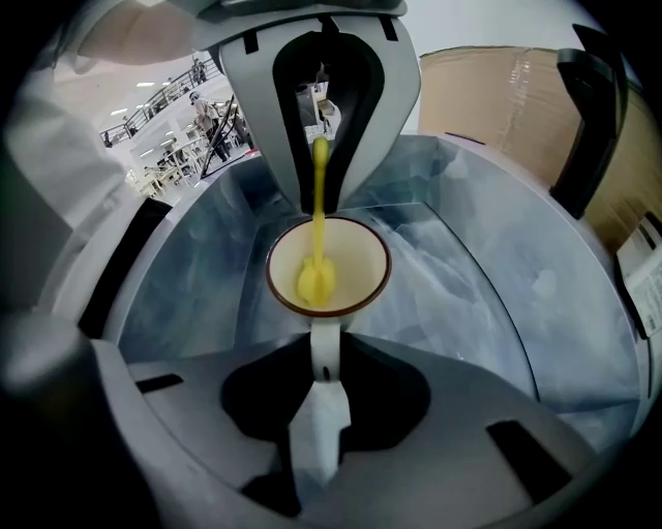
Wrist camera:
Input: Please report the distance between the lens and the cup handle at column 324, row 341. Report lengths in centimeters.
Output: 9.1 cm.
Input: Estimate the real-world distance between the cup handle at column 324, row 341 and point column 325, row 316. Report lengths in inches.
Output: 0.7 in.
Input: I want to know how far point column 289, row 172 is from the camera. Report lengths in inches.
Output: 2.7 in.
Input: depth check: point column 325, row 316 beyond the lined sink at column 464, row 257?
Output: No.
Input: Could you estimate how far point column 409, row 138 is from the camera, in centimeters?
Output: 19.5 cm.
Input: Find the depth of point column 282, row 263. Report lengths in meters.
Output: 0.111 m.
